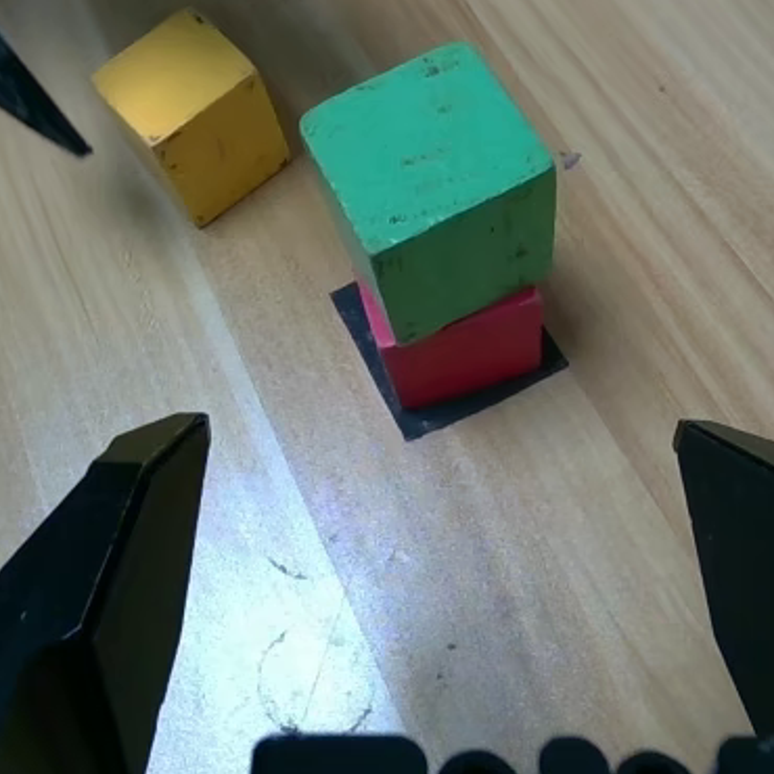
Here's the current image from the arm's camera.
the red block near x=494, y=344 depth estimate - 20 cm
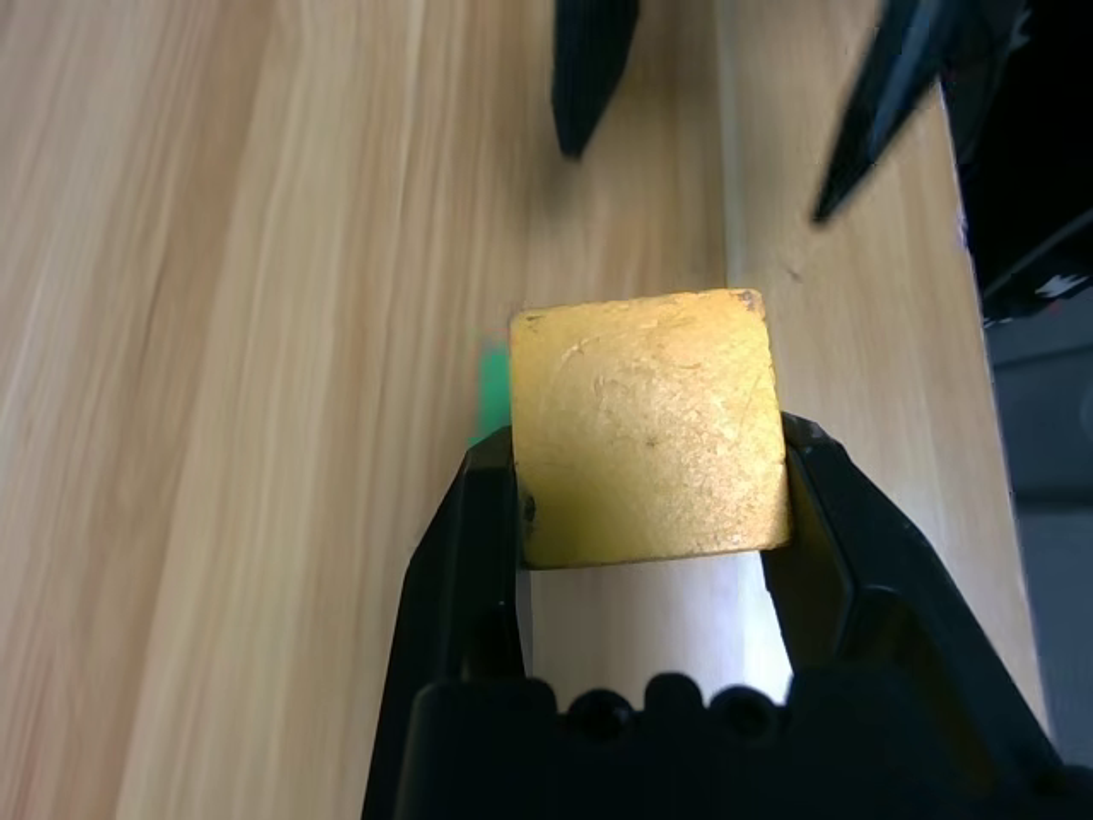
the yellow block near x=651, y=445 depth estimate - 10 cm
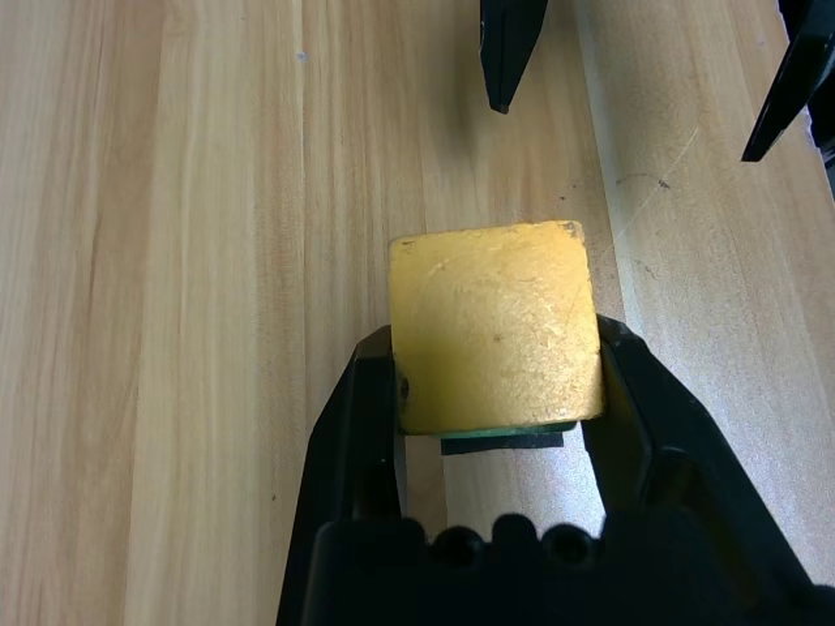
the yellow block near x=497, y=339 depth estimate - 10 cm
